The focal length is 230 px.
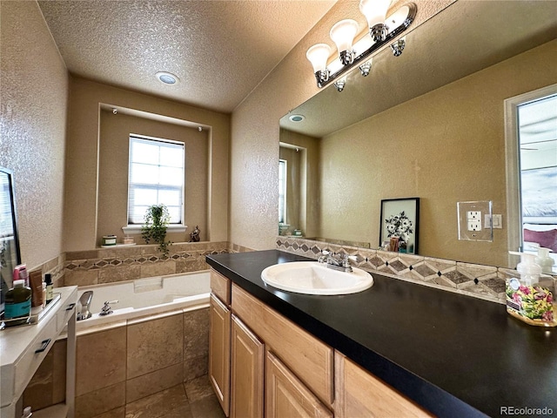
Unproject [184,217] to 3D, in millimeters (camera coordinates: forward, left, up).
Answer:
(2943, 1188, -105)

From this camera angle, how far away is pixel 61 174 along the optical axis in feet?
6.62

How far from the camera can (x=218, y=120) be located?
2.99m

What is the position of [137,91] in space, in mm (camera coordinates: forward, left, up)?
(2469, 1497, 1256)

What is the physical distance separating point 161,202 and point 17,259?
5.49ft

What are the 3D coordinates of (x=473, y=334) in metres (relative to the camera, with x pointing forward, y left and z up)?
(0.58, -0.49, -0.32)

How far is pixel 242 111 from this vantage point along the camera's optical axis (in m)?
2.70

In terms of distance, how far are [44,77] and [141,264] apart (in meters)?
1.77

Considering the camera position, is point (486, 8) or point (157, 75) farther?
point (157, 75)

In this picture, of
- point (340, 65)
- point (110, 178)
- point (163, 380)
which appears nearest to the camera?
point (340, 65)

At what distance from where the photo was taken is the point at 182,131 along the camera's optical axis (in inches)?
116

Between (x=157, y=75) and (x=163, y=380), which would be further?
(x=157, y=75)

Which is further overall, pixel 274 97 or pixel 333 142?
pixel 274 97

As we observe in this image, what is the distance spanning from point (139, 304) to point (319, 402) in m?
2.34

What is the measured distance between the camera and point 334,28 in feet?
4.08

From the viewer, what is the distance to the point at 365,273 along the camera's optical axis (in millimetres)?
1089

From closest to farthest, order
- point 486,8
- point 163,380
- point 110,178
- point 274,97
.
point 486,8
point 163,380
point 274,97
point 110,178

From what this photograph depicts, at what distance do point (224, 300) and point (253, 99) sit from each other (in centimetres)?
200

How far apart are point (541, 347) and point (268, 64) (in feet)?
7.39

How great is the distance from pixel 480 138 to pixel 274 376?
1.17 m

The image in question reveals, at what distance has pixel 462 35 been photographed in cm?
92

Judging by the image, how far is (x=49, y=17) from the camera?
1.53 m

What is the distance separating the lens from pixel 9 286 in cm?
107
